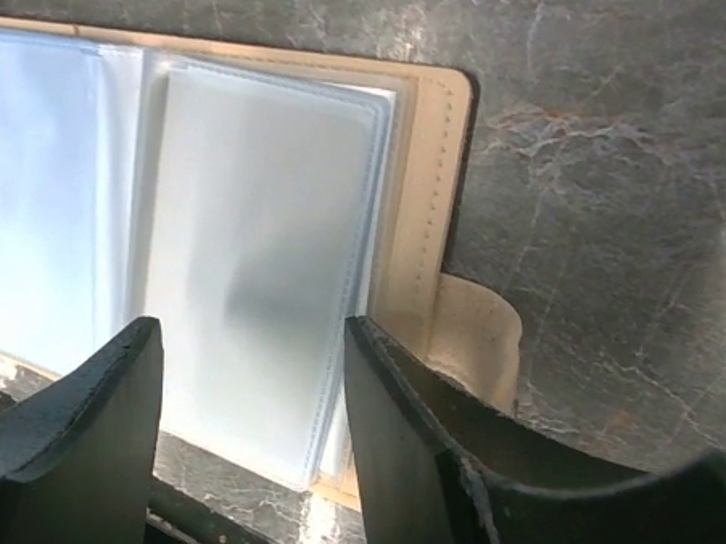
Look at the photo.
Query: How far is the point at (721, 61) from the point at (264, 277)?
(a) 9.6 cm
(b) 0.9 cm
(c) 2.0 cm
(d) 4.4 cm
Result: (a) 9.6 cm
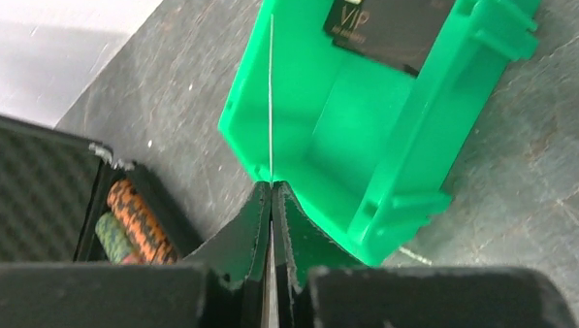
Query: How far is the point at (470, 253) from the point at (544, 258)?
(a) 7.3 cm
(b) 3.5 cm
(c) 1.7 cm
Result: (b) 3.5 cm
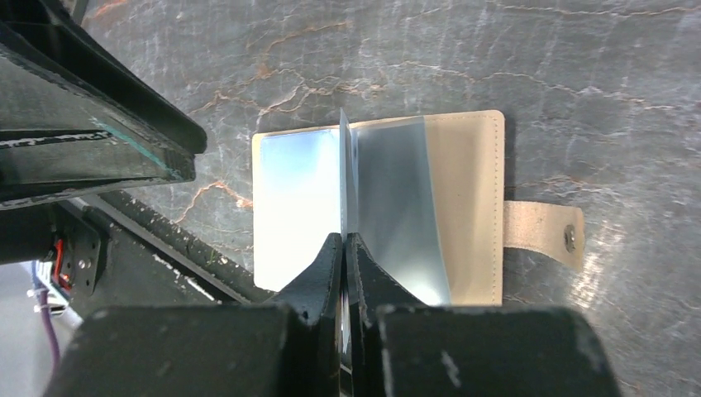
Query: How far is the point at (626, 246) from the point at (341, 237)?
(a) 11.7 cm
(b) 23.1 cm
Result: (a) 11.7 cm
